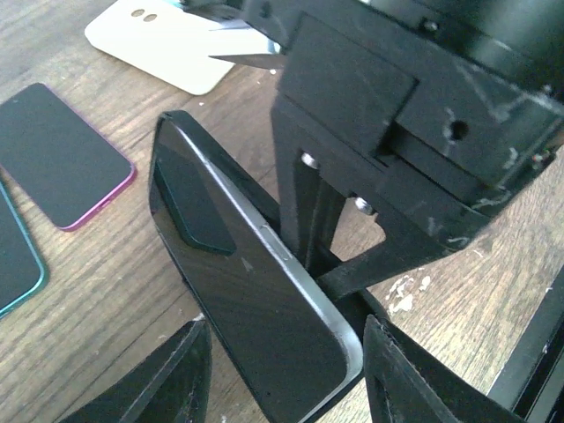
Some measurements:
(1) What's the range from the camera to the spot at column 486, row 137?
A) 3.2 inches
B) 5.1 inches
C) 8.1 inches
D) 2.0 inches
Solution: D)
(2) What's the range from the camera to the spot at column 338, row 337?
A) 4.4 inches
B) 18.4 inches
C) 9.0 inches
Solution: A)
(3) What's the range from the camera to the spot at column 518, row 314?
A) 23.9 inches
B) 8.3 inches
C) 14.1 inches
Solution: B)
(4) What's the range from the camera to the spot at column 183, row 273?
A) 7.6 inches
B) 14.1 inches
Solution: A)
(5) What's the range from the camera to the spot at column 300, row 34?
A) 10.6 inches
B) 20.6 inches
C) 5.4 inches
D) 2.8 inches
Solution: D)
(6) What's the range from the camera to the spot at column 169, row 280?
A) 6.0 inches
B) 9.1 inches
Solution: B)
